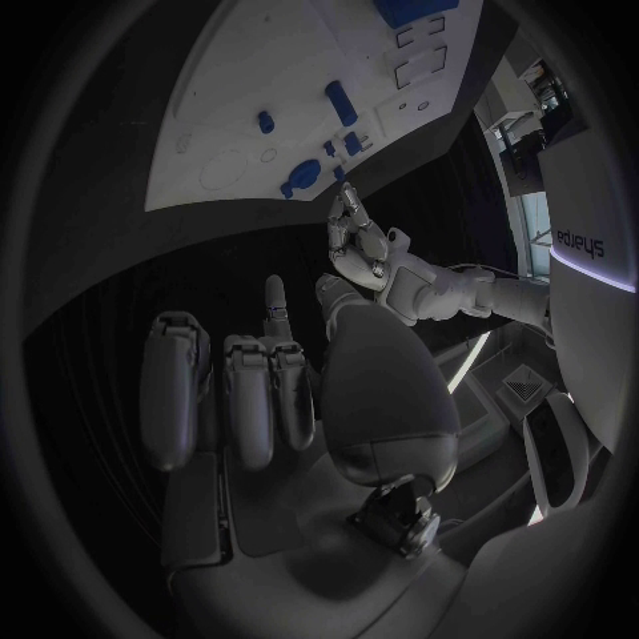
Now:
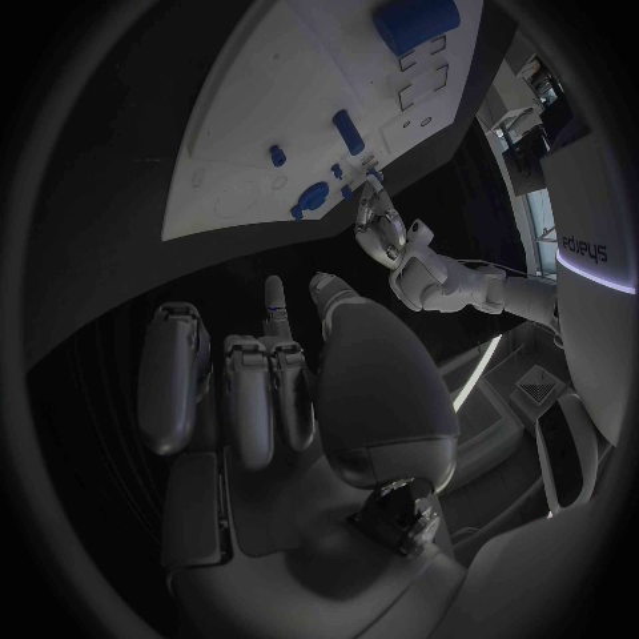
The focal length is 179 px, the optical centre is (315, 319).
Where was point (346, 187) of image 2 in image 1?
[339, 167]
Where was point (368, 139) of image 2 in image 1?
[362, 117]
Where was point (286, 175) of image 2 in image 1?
[276, 147]
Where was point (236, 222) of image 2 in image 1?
[223, 196]
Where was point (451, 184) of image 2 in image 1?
[447, 179]
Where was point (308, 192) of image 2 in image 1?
[298, 169]
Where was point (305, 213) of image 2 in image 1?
[295, 192]
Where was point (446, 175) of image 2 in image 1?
[442, 169]
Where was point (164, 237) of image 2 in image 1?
[147, 207]
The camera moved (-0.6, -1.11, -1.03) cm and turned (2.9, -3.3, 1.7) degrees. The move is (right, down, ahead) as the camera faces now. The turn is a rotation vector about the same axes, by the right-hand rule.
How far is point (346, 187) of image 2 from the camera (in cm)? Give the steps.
Same point in image 1: (339, 167)
Lens distortion: too large to triangulate
Estimated depth: about 34.1 cm
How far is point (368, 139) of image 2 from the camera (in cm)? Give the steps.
Same point in image 1: (362, 117)
Lens distortion: too large to triangulate
Estimated depth: about 20.5 cm
